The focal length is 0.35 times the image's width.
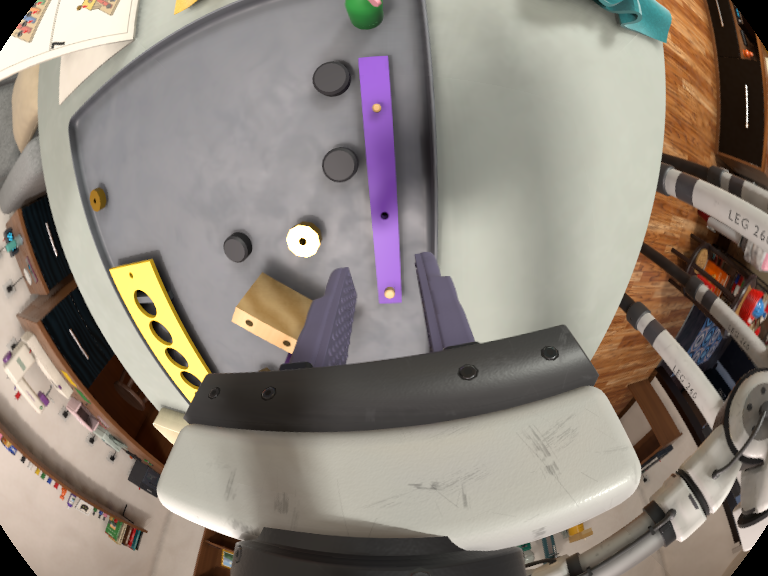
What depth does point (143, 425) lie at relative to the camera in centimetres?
141.7

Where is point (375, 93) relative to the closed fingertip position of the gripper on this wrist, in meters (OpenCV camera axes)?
(-0.006, -0.125, -0.001)

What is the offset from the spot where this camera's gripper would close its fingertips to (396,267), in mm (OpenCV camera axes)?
(10, -10, 70)

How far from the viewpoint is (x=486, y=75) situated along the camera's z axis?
149 millimetres

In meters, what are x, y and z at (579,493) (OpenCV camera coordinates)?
(0.032, 0.034, 0.027)

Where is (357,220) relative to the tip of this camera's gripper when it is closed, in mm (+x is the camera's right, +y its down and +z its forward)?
(-21, -47, 59)

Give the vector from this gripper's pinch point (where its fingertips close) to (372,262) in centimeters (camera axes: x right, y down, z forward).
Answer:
(-1.0, -1.5, 7.9)

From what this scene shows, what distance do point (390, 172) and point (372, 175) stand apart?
0.013m

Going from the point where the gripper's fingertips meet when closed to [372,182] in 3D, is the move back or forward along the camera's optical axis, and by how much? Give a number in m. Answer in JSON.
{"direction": "forward", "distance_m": 0.033}

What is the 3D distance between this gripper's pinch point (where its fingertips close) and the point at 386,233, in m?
0.064

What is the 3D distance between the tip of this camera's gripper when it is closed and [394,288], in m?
0.081

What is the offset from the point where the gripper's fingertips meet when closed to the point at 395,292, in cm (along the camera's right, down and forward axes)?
(1.0, 1.1, 8.2)

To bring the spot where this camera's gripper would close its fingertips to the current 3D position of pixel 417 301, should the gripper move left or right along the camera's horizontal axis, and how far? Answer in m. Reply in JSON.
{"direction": "right", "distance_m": 0.031}

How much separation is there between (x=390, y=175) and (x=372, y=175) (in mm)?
13

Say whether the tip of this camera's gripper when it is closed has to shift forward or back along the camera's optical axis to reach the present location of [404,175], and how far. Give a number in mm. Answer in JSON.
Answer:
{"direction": "forward", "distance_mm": 39}

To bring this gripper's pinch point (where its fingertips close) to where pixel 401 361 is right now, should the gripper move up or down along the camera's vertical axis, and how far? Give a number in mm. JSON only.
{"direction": "down", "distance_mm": 25}

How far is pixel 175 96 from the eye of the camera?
0.475 feet

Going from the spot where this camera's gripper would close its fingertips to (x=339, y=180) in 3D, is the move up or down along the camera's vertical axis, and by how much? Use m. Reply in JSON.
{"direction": "up", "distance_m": 0.070}

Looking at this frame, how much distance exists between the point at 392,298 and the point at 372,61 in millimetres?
191

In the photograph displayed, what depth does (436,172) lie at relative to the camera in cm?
17.7
